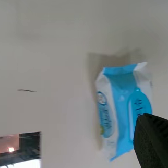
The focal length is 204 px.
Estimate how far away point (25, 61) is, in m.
0.246
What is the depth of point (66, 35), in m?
0.268
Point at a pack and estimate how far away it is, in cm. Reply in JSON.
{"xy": [123, 110], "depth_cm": 26.9}
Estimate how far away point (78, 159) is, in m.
0.317
